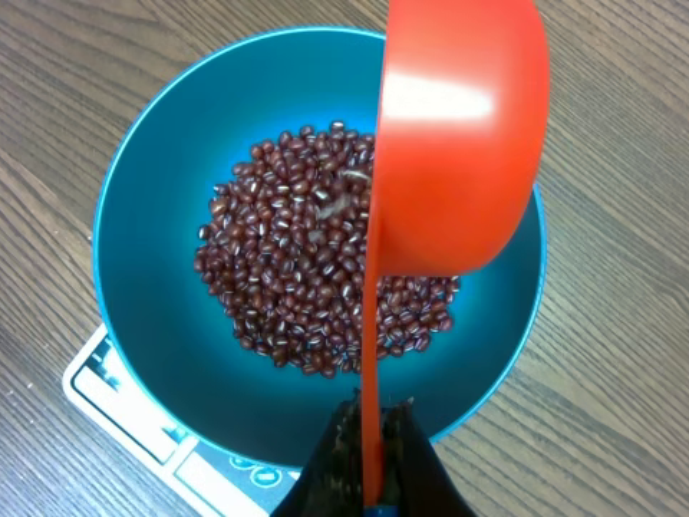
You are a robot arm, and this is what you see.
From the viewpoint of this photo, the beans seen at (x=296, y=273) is 0.217 metres away.
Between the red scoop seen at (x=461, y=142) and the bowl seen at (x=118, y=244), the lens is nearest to the red scoop.
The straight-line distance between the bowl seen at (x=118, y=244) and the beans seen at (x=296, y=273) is 0.073 metres.
